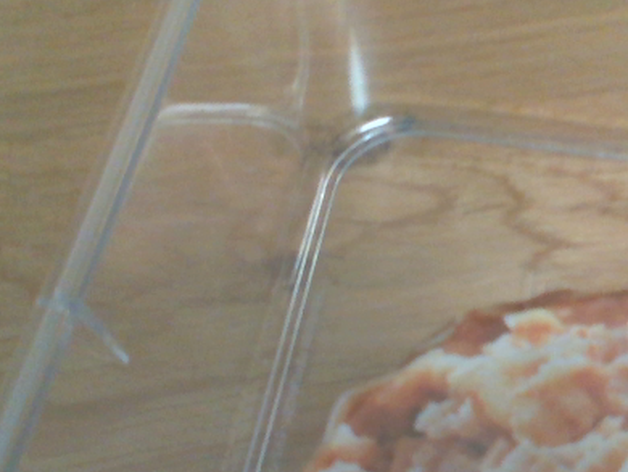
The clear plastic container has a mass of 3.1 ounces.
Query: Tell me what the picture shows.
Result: A close-up of part of a clear plastic container on a wood-grain surface, with a lumpy white and orange-brown food-like item at the lower right.
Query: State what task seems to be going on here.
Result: No clear action is visible, but the camera may be inspecting or approaching a clear plastic container.
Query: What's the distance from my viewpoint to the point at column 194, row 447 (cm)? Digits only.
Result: 21.7
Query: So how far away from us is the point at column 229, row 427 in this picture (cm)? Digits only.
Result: 21.9
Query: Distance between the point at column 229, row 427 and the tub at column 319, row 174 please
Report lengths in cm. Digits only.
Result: 6.9
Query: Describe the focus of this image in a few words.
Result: Soft and somewhat blurry.
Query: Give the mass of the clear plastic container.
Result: The clear plastic container has a mass of 3.1 ounces.
